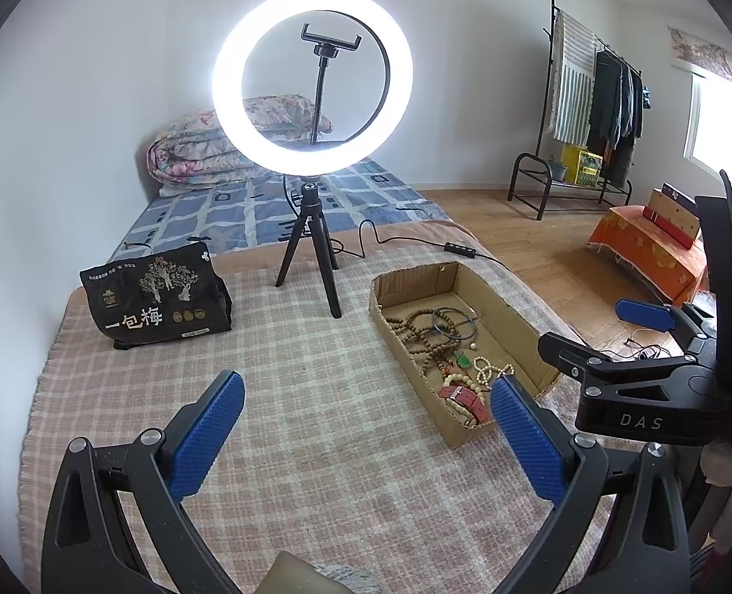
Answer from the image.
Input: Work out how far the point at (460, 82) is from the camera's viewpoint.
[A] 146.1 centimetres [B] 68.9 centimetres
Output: [A]
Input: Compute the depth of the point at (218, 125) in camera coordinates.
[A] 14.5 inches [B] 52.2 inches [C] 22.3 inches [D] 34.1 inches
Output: [D]
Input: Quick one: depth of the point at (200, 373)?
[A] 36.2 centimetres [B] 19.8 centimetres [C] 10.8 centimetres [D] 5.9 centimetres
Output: [A]
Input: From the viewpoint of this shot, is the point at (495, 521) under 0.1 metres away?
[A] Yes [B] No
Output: [B]
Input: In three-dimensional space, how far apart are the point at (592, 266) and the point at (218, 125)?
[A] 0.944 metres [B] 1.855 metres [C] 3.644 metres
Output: [B]
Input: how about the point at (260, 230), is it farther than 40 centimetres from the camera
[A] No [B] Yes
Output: [B]
